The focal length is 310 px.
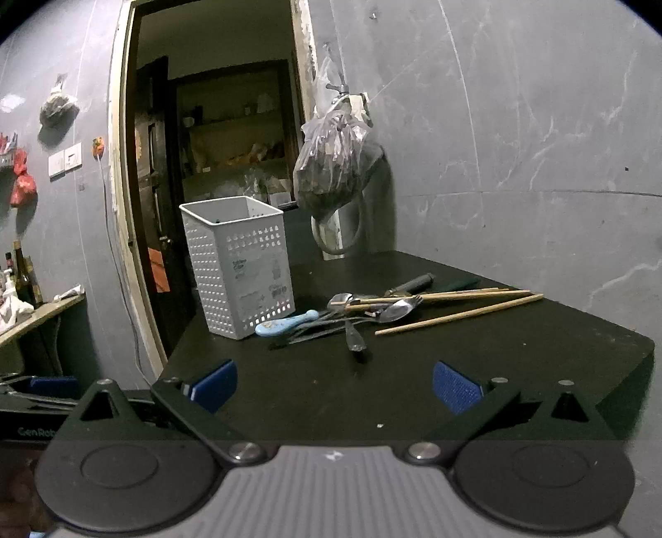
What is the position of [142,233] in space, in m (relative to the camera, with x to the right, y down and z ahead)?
(-0.738, -0.211, 0.994)

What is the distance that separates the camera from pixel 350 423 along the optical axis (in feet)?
0.645

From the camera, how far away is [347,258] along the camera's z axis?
805 millimetres

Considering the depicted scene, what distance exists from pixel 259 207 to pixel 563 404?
17.03 inches

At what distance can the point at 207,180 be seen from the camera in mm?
2066

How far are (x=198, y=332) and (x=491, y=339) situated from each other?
1.230 ft

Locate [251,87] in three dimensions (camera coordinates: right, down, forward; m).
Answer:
(-0.662, -1.578, 1.977)

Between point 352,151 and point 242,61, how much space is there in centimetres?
189.4

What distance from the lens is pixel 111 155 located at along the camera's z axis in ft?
2.614

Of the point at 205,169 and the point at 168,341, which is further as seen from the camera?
the point at 205,169

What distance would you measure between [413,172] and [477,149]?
234mm

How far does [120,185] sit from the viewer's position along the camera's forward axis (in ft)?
2.765

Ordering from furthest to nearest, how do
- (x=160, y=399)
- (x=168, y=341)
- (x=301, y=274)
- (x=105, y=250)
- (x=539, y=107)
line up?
(x=168, y=341), (x=105, y=250), (x=301, y=274), (x=539, y=107), (x=160, y=399)

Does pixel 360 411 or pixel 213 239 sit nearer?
pixel 360 411

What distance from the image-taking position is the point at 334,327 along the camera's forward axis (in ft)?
1.180

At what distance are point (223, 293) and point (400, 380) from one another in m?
0.226

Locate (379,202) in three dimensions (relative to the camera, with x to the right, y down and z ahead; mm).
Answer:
(130, -256, 891)

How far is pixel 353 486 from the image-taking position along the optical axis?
46 millimetres

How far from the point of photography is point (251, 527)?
0.118 ft

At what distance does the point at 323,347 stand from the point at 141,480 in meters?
0.281

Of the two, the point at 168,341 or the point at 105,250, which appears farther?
the point at 168,341

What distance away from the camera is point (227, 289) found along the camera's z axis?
0.344 metres

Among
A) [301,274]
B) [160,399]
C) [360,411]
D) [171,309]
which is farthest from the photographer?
[171,309]
